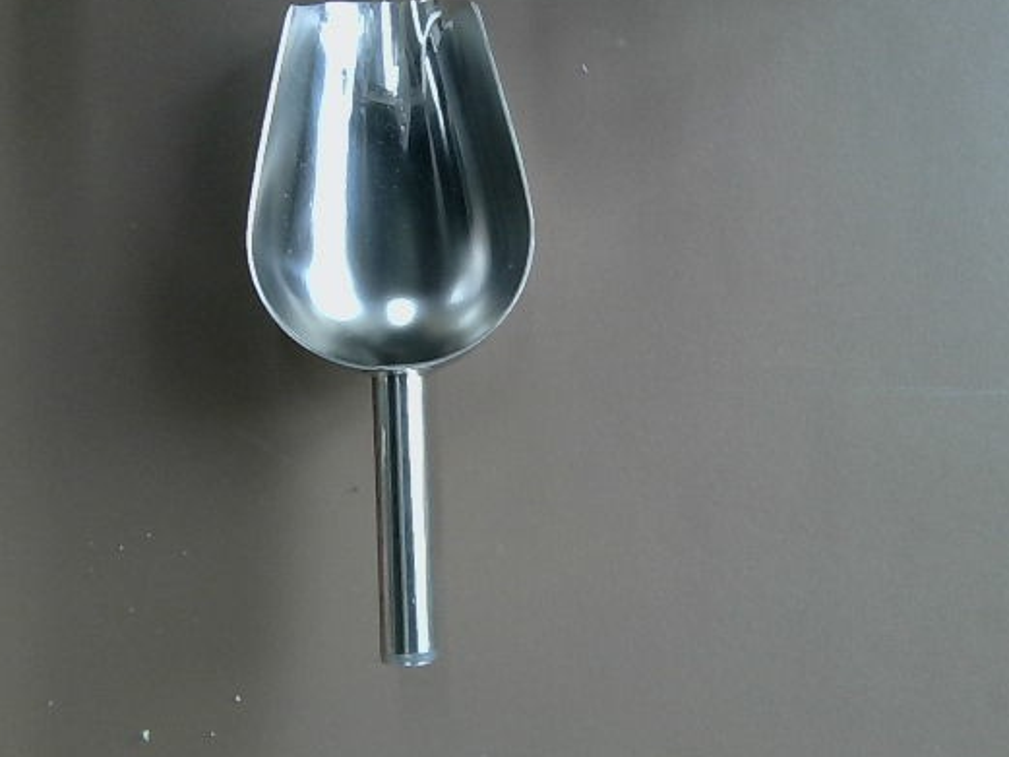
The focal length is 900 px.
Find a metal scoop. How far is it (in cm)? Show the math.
Position in the image: (390, 204)
Endpoints: (390, 2), (390, 661)
Size in pixels = 661 - 2 = 659 px
Actual size ~ 23.3 cm
Depth = focal length * actual size / size in pixels = 900 * 23.3 / 659 = 31.8 cm
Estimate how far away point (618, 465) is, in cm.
34.1
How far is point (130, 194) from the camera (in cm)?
34.1
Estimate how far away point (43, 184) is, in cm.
34.0
